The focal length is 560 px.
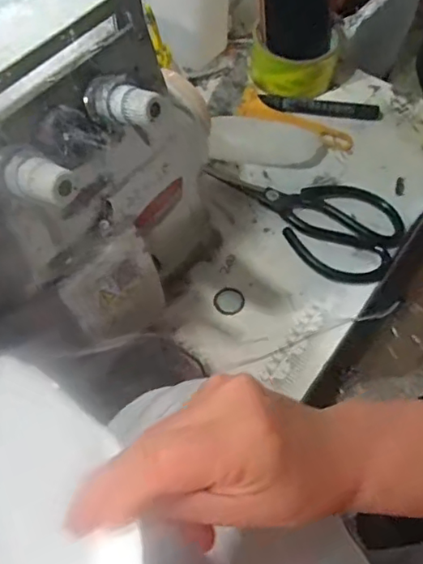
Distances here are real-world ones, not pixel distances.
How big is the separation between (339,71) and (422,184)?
164 mm

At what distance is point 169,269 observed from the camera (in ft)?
1.495

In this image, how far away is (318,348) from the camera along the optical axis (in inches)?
17.70

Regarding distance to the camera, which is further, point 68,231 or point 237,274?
point 237,274

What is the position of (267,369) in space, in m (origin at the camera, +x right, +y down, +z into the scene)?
(0.044, 0.068, 0.441)

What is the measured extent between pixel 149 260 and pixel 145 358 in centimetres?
8.7

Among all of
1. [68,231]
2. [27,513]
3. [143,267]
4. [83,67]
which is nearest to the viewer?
[27,513]

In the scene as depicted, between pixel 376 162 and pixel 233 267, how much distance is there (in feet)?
0.604

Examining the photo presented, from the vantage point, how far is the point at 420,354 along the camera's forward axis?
500 millimetres

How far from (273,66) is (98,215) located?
0.310m

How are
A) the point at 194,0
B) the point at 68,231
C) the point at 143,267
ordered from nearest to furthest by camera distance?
the point at 68,231, the point at 143,267, the point at 194,0

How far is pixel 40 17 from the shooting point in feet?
1.059

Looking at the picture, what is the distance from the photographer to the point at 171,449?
0.747 feet

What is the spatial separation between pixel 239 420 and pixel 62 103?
188mm

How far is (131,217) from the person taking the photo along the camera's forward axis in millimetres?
387

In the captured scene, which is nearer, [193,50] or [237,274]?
[237,274]

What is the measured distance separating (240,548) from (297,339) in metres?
0.165

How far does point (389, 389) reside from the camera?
0.483 metres

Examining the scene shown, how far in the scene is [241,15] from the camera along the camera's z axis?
630mm

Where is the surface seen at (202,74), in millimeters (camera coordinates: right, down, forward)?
(-9, -220, 600)

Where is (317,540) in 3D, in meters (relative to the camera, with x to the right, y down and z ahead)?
(0.070, 0.170, 0.370)

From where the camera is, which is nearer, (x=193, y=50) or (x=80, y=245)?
(x=80, y=245)

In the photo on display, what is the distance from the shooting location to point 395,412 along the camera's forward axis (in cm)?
30.1
